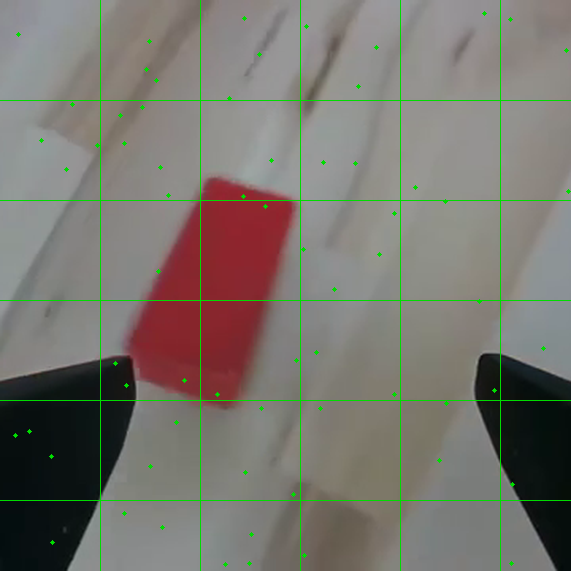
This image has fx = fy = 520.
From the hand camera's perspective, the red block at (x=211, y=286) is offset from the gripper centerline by 1 centimetre up.
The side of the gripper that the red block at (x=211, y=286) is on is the left.
